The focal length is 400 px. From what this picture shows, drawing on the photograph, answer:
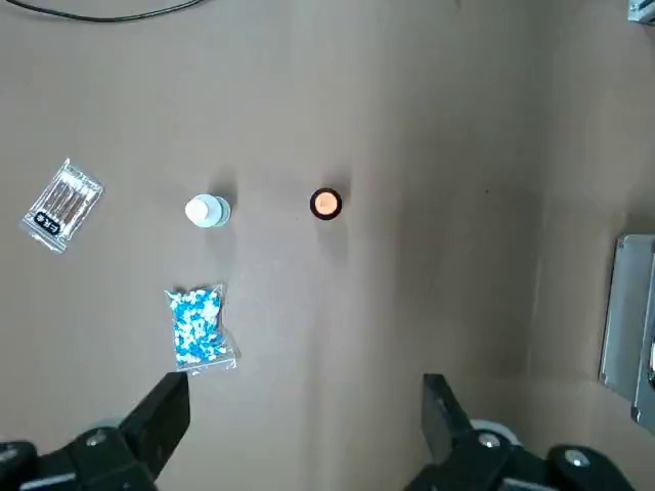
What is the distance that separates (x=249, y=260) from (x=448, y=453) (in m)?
0.54

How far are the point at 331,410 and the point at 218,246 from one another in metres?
0.32

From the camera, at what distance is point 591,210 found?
2.052ft

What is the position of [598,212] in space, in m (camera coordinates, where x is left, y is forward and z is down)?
(-0.428, 0.626, -0.062)

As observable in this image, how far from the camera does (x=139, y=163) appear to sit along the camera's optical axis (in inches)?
23.68

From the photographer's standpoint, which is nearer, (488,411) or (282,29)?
(282,29)

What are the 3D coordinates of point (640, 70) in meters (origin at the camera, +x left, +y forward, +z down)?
(-0.480, 0.609, -0.280)

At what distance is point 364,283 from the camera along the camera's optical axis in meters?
0.62

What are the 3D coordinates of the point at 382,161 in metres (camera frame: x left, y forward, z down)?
(-0.081, 0.610, -0.138)

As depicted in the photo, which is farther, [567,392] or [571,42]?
[567,392]

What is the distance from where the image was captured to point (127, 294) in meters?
0.62

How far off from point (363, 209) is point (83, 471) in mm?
554

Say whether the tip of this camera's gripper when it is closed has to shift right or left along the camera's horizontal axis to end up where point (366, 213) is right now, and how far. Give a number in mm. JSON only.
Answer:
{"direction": "right", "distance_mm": 66}

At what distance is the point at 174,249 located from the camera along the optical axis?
614 millimetres

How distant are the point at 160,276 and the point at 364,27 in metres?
0.49

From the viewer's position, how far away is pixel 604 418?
655mm

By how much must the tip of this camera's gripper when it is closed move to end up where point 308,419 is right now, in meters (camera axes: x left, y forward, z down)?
(0.025, 0.485, 0.223)

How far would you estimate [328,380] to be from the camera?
63.6cm

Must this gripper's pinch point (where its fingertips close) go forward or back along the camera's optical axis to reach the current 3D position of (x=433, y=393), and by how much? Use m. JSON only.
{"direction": "back", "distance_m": 0.033}

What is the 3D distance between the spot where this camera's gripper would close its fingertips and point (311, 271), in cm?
46.7

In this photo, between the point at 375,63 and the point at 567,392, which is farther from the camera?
the point at 567,392

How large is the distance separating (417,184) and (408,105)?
120mm

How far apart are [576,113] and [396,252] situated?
35.4cm

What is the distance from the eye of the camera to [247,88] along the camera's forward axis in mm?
596

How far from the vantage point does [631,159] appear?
24.41 inches
